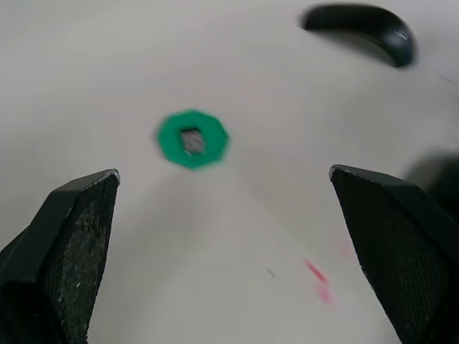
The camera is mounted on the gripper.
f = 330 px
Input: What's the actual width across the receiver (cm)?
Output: 4.8
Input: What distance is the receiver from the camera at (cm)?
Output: 22.0
